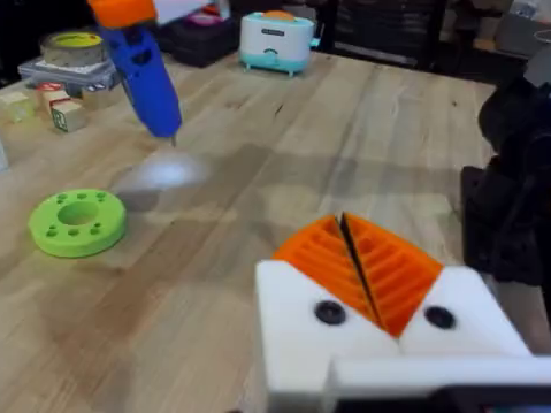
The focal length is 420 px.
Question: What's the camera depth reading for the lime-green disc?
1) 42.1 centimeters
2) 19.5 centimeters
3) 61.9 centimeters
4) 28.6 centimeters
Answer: 1) 42.1 centimeters

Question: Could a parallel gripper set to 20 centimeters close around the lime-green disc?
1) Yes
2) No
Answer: 1) Yes

